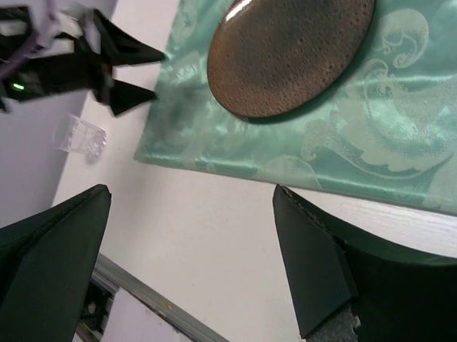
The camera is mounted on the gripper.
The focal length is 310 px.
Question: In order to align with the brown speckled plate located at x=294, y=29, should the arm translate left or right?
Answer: right

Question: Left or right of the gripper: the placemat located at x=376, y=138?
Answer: right

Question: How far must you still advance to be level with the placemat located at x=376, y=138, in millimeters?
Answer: roughly 128 mm

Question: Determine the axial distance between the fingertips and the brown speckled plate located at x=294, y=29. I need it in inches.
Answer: roughly 12.1 in

